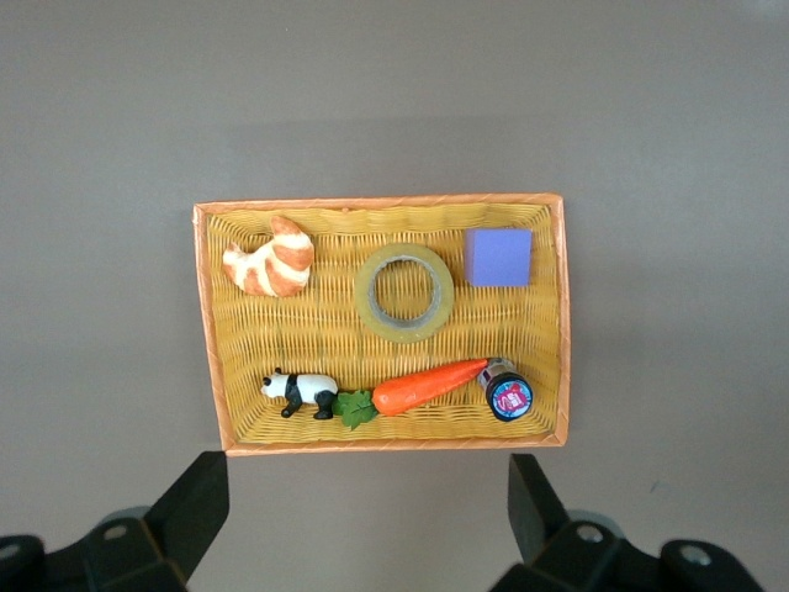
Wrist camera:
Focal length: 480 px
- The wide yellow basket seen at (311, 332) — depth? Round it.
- 59 centimeters
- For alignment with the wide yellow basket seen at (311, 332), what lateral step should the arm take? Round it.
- 10 centimeters to the left
